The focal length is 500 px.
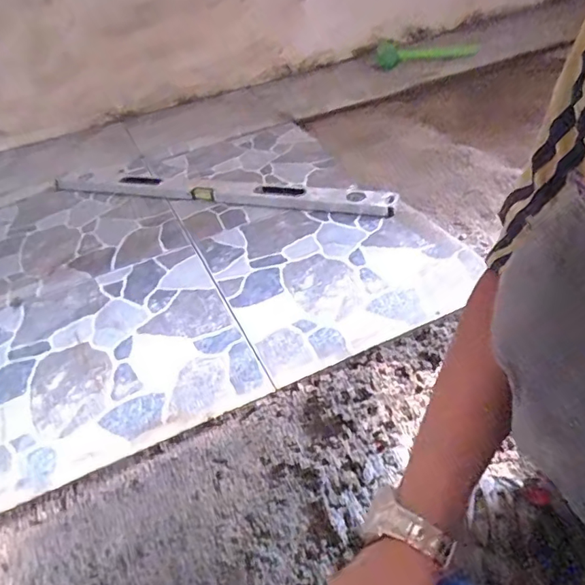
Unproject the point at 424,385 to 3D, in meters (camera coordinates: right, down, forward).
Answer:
(0.171, 0.120, 0.640)

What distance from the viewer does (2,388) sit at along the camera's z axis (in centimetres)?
70.6

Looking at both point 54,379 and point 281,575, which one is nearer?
point 281,575

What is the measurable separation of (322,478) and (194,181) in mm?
738

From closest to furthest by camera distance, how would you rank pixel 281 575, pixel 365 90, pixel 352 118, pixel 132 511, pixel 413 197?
1. pixel 281 575
2. pixel 132 511
3. pixel 413 197
4. pixel 352 118
5. pixel 365 90

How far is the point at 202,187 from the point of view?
1046mm

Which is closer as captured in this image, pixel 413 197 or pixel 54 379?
pixel 54 379

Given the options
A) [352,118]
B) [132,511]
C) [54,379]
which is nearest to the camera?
[132,511]

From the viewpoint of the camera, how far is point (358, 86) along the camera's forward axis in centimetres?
142.1

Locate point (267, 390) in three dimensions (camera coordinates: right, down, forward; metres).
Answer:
(-0.033, 0.131, 0.663)

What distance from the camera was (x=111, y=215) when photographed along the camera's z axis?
102.5cm

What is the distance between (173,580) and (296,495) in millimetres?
155

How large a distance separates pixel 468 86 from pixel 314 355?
95.4 centimetres

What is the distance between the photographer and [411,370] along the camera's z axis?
656mm

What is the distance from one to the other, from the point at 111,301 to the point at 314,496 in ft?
1.551

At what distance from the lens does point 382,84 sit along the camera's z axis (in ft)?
4.623

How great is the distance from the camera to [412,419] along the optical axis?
0.626m

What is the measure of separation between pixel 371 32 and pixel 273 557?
1.604 m

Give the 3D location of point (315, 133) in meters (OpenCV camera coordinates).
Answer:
(0.056, -0.382, 1.192)

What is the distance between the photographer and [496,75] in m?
1.303

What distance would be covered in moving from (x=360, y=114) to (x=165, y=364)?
0.881 meters

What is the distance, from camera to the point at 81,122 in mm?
1376

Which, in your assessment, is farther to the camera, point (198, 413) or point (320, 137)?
point (320, 137)
